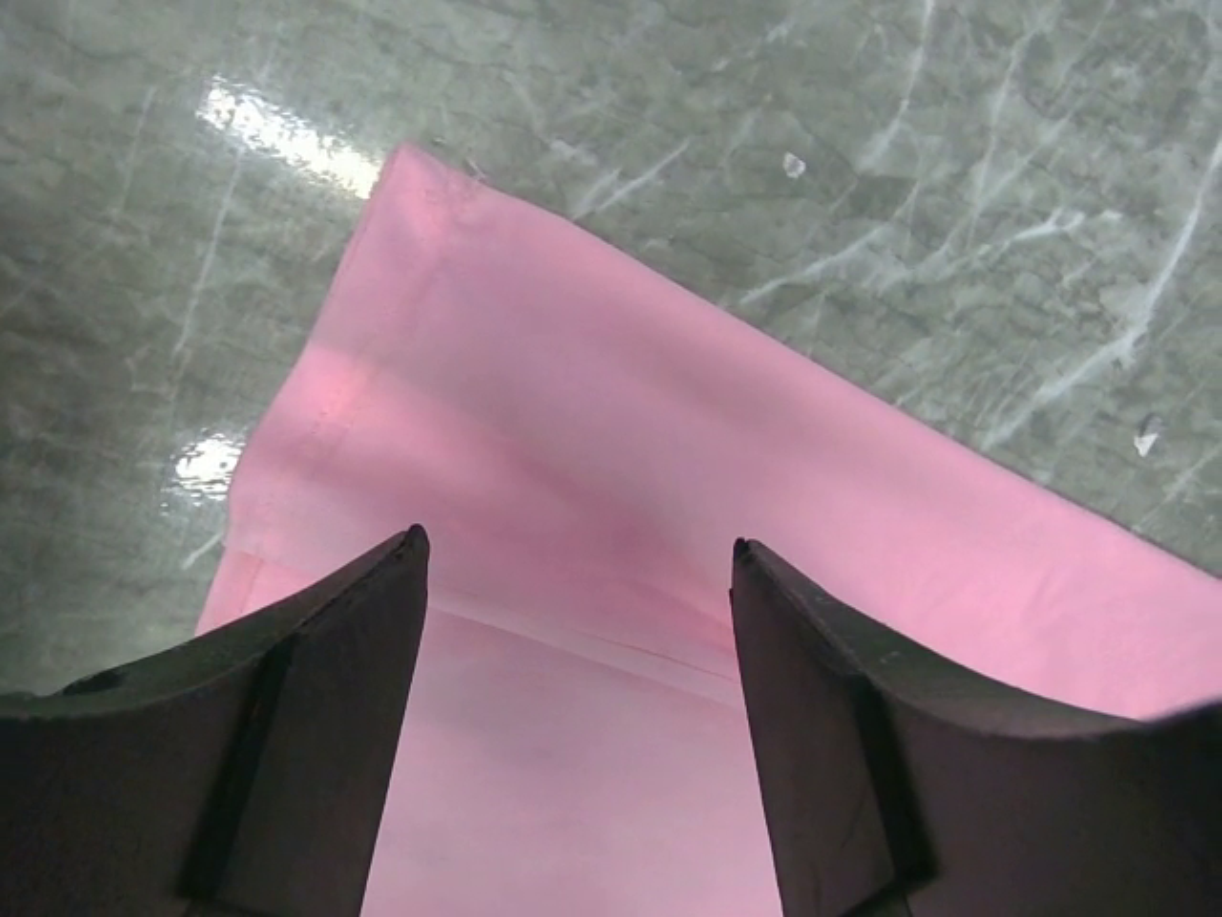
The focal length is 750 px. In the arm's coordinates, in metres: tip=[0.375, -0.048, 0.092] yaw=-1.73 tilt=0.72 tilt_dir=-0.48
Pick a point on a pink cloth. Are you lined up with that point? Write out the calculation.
Pink cloth: pixel (503, 386)
Going straight down, the gripper lands at: (519, 469)
Offset right in the image ≈ -0.005 m
Offset up in the image ≈ 0.025 m
Image right, in the arm's axes = (cos(yaw), sin(yaw)) = (cos(-1.73), sin(-1.73)) = (-0.159, -0.987)
Image up, in the arm's axes = (-sin(yaw), cos(yaw)) = (0.987, -0.159)
Move = offset right × image right + offset up × image up = -0.005 × (-0.159, -0.987) + 0.025 × (0.987, -0.159) = (0.025, 0.001) m
New position = tip + move = (0.375, -0.048) + (0.025, 0.001) = (0.400, -0.047) m
Distance to move = √(0.025² + 0.001²) = 0.025 m
Lined up (within 0.02 m)? 0.025 ≥ 0.02, so no
